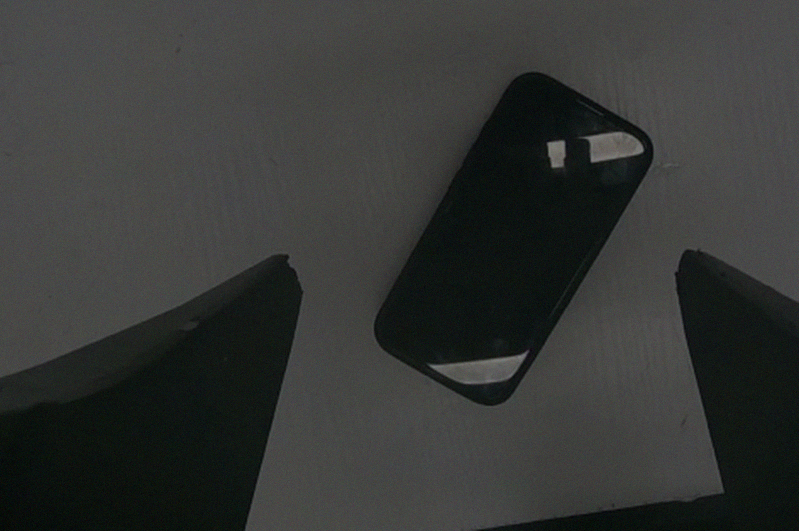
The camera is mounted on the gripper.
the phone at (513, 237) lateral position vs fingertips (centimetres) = right by 1
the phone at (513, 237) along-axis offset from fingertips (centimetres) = 10
